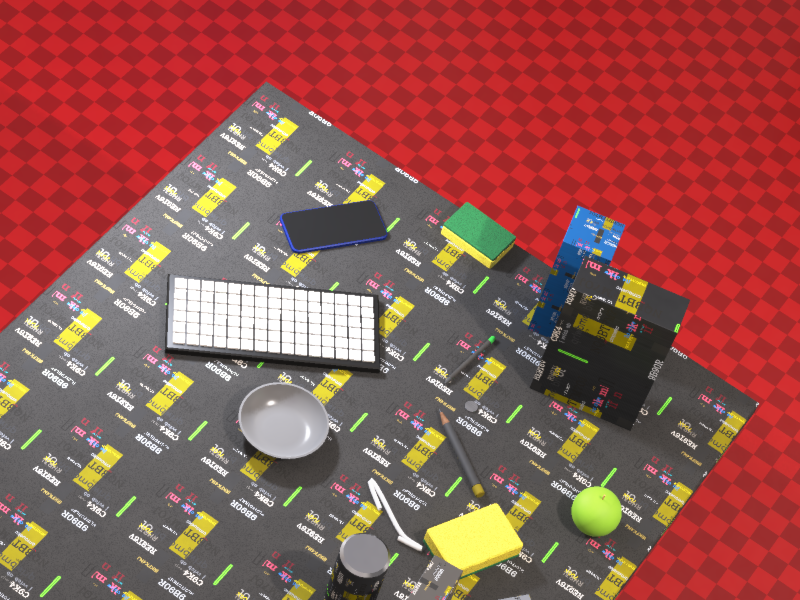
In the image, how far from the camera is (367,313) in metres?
3.622

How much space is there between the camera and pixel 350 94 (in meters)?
4.962

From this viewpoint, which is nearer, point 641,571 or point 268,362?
point 268,362

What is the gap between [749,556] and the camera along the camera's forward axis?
4.497 m

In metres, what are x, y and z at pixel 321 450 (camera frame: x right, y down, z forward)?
(-0.107, 0.205, 3.488)

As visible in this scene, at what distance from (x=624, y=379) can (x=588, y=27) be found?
1.794m

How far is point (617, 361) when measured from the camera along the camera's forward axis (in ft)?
11.518

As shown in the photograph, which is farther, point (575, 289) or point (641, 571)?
point (641, 571)

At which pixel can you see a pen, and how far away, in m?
[470, 359], 3.621 m

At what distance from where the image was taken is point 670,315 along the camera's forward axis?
3.441m

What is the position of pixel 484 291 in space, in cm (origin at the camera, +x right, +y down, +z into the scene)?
(12.2, -1.2, 371.0)

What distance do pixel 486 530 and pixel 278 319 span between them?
431 millimetres

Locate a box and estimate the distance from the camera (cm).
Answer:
(609, 343), 348.9 cm

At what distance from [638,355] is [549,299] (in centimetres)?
19.1

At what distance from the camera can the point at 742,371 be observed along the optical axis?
15.560ft

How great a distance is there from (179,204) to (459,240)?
0.410 metres

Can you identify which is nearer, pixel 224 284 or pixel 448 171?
pixel 224 284

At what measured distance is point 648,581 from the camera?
4423 millimetres

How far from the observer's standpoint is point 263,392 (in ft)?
11.487
